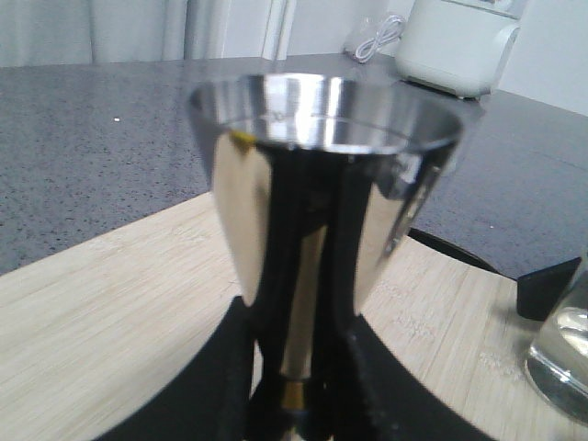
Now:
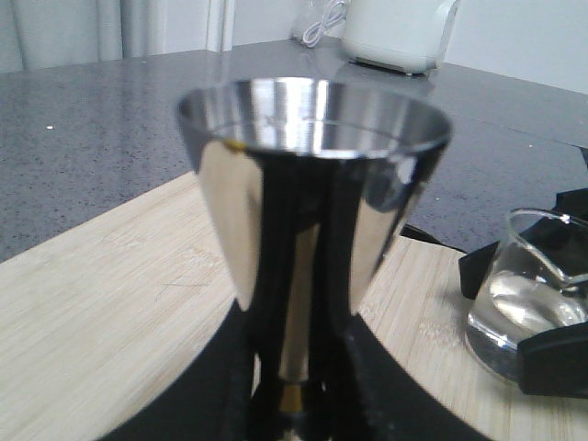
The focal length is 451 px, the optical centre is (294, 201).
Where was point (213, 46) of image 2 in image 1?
[268, 54]
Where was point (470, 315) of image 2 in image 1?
[533, 347]
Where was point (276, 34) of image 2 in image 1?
[329, 47]
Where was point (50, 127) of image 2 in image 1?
[117, 119]
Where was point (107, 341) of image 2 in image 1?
[176, 331]
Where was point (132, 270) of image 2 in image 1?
[198, 265]
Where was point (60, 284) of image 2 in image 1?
[132, 271]
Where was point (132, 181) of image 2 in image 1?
[193, 178]
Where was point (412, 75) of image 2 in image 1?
[464, 99]
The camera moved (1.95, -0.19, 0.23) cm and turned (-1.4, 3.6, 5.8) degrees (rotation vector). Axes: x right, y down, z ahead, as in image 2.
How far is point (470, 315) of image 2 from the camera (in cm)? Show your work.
Match in image 1: (533, 347)
Lens distortion: small
Without the rotation = (533, 347) rotated by (1.4, -3.6, -5.8) degrees = (509, 308)
Disparity in x = 509 − 470 = 39 px
Pixels from centre = 509 − 294 = 215 px
Depth = (focal length × move right − pixels from centre × move ahead) / disparity = (451 × 1.95 − 215 × 0.23) / 39 = (879.45 − 49.45) / 39 = 830 / 39 = 21.3 cm
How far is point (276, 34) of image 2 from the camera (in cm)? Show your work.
Match in image 1: (329, 47)
Lens distortion: small
Without the rotation = (329, 47) rotated by (1.4, -3.6, -5.8) degrees = (284, 34)
Disparity in x = 284 − 276 = 8 px, too small to triangulate
Depth by eye ≈ 103.6 cm
